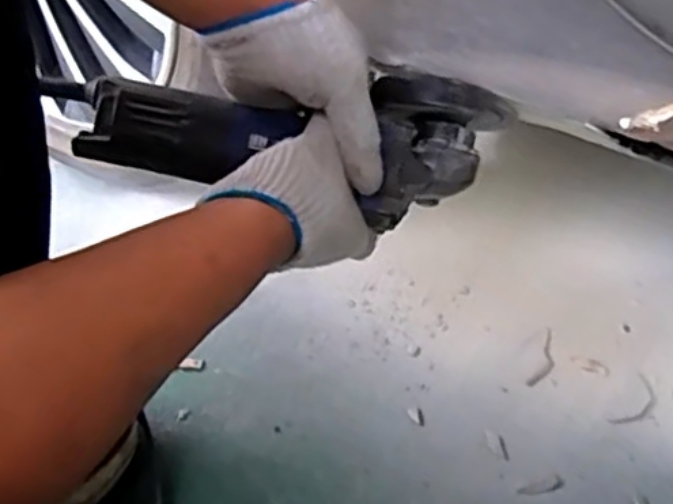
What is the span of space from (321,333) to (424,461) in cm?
16.7

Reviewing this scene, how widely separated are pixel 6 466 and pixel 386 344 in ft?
1.594

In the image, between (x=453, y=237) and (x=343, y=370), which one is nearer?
(x=343, y=370)

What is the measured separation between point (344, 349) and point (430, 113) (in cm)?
27.6

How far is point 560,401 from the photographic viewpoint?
68.2cm

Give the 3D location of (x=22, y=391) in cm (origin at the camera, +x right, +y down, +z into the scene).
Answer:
(-12.1, 5.4, 30.7)

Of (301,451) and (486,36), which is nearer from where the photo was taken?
(486,36)

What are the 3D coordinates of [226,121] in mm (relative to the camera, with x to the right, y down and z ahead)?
(-72, -84, 530)

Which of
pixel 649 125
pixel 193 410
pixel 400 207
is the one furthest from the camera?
pixel 193 410

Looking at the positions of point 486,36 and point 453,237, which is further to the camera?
point 453,237

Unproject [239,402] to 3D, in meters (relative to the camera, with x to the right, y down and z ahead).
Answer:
(-0.086, 0.135, 0.705)

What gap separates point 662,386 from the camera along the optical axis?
682mm

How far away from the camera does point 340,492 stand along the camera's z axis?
0.635 m

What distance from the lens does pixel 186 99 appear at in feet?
1.756

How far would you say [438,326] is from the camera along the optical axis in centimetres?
75.5

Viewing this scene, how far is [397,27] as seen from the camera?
553mm

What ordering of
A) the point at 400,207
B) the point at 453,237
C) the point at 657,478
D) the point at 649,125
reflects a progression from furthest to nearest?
the point at 453,237
the point at 657,478
the point at 400,207
the point at 649,125

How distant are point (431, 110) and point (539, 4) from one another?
9.2 cm

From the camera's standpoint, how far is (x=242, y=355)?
29.16 inches

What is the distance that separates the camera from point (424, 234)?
2.738 feet

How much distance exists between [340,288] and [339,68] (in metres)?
0.346

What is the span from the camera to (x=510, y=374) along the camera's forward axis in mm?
709

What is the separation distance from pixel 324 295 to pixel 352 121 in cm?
31.8
